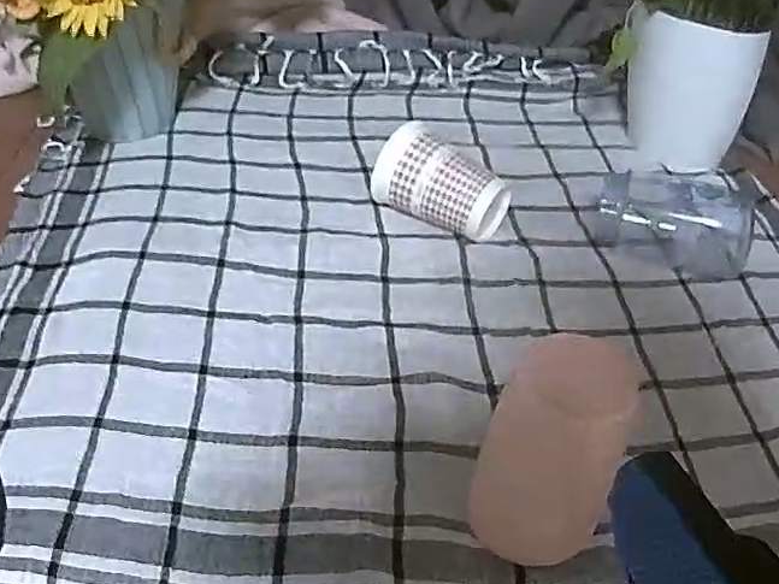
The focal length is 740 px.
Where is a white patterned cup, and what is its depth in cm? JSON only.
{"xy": [440, 178], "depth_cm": 55.0}
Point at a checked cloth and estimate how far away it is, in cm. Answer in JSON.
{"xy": [245, 344], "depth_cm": 47.7}
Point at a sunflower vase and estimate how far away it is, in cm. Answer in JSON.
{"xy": [124, 81], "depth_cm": 67.0}
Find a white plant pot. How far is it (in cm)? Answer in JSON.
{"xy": [691, 100], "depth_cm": 61.2}
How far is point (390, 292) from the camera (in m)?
0.519
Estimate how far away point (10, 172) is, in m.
0.679
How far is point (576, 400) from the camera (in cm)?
29.5
